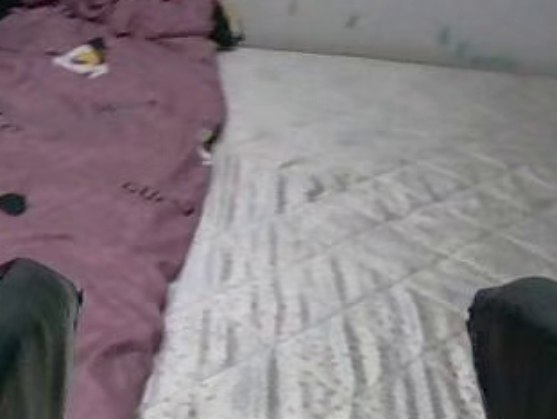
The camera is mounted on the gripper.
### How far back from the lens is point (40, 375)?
7.9 cm

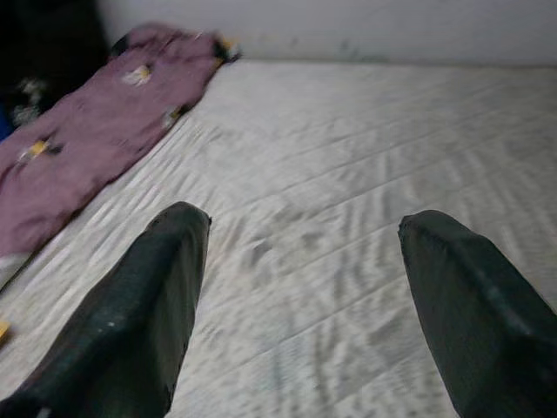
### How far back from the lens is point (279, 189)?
73.0 cm

